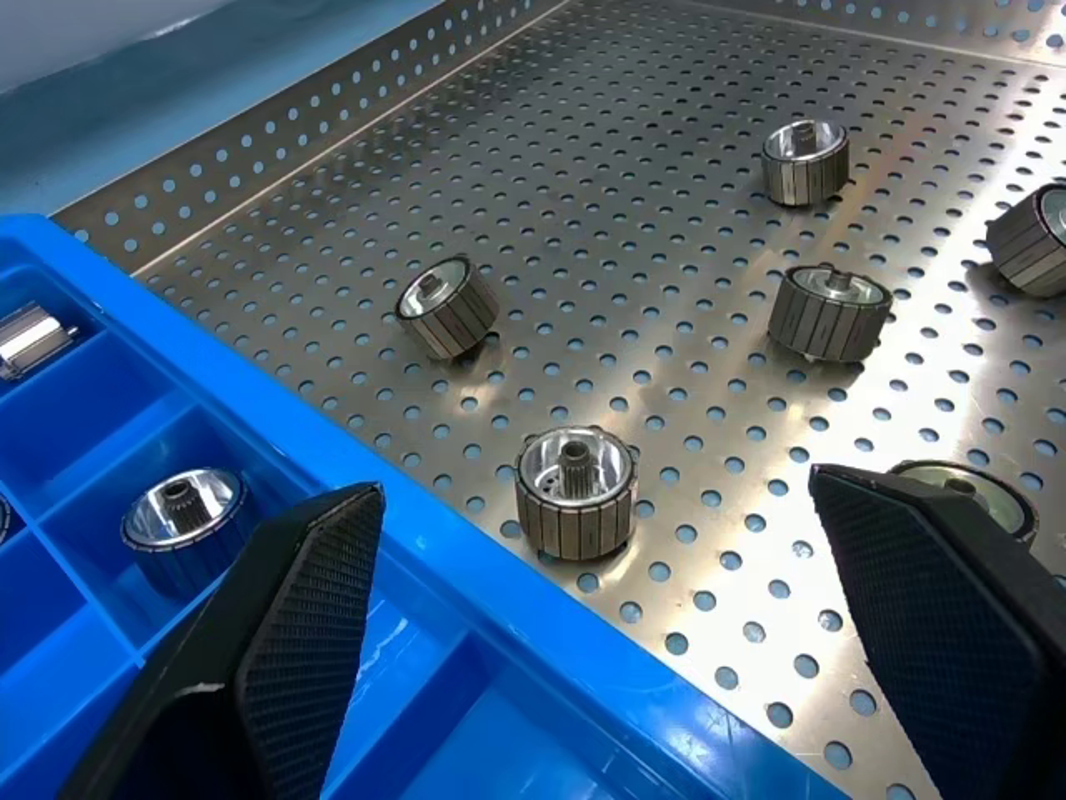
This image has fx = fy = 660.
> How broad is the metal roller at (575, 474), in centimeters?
3.5 cm, roughly.
